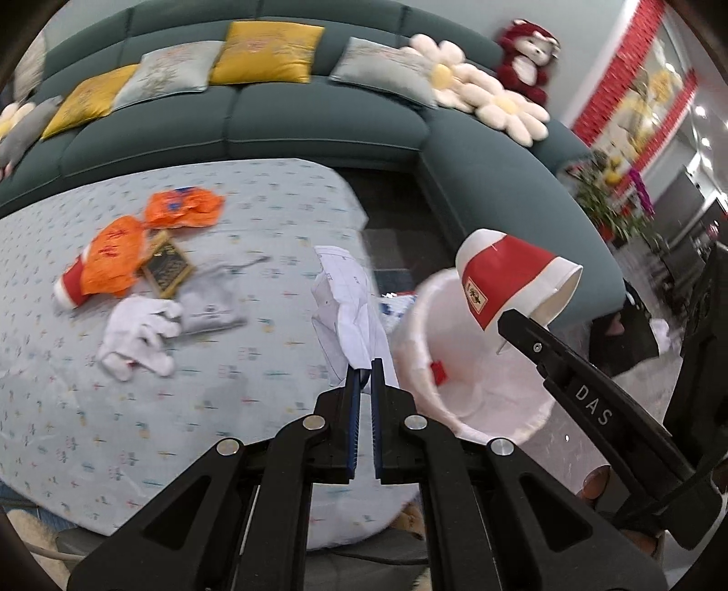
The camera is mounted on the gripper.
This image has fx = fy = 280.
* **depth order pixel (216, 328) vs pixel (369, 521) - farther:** Pixel (216, 328)
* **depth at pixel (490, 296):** 17.5 cm
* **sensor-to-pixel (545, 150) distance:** 106.1 cm
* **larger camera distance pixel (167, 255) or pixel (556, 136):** Pixel (556, 136)
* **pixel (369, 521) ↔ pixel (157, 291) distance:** 34.1 cm
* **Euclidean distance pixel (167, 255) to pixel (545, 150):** 155.1 cm
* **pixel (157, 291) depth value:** 26.5 cm
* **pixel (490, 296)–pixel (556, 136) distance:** 149.6 cm
